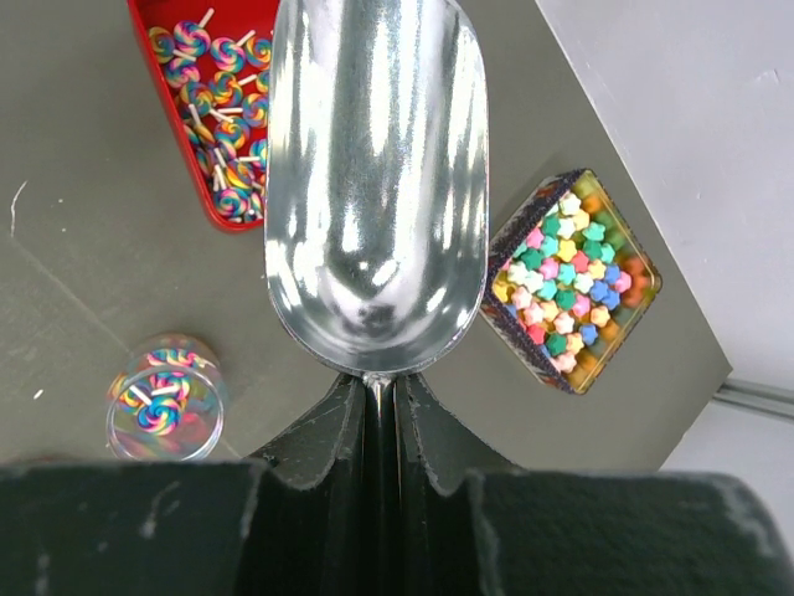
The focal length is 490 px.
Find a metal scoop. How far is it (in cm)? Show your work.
Pixel: (376, 235)
Edge pixels: (266, 250), (485, 250)
Apparent span = 485 - 266 = 219 px
Actual span ~ 5.7 cm
Distance from the camera = focal length * actual span / apparent span = 490 * 5.7 / 219 = 12.8 cm
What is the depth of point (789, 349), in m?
0.581
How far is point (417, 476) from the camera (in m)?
0.067
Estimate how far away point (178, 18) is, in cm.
37.2
